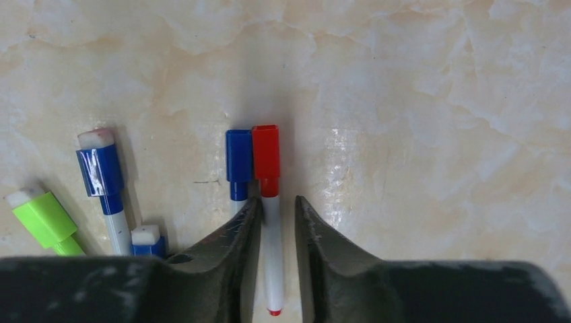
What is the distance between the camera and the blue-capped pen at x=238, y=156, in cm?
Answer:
13.2 centimetres
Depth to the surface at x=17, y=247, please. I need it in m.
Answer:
0.153 metres
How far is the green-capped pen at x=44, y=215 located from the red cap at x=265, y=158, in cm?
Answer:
11.0 centimetres
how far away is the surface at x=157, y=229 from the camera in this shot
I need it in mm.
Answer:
149 millimetres
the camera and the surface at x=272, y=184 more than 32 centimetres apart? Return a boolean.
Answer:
false
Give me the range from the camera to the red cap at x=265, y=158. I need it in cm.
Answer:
13.4 centimetres
